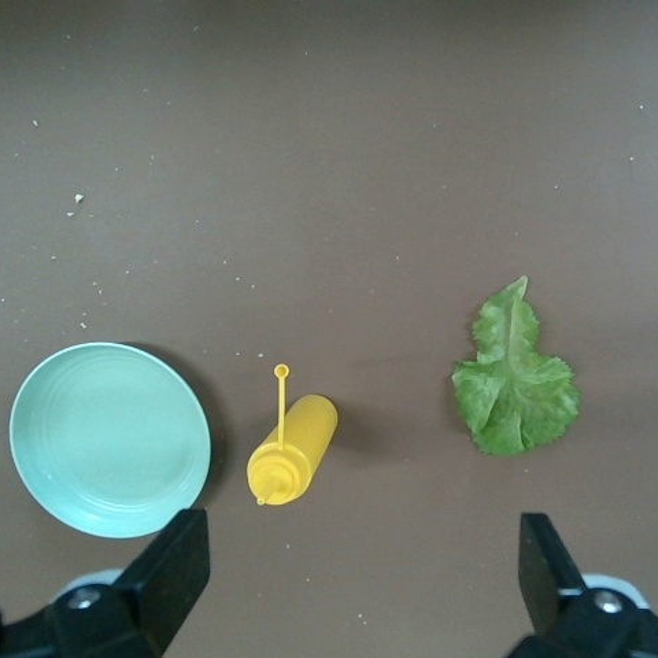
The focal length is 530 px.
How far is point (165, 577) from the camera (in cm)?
12.2
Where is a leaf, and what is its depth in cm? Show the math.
Position in the image: (517, 396)
Opposite edges: (479, 317), (541, 443)
Size in pixels = sqrt((541 - 479)^2 + (443 - 317)^2) = 140 px
Actual size: about 13.9 cm
Depth = focal length * actual size / size in pixels = 530 * 13.9 / 140 = 52.6 cm
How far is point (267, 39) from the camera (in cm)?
47.9
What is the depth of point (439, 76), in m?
0.48
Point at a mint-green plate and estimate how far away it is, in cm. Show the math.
Position in the image: (108, 428)
Opposite edges: (10, 440), (209, 440)
Size in pixels = 209 - 10 = 199 px
Actual size: about 19.4 cm
Depth = focal length * actual size / size in pixels = 530 * 19.4 / 199 = 51.7 cm
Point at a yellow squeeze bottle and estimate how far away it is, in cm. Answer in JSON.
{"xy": [283, 466], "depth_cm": 37.5}
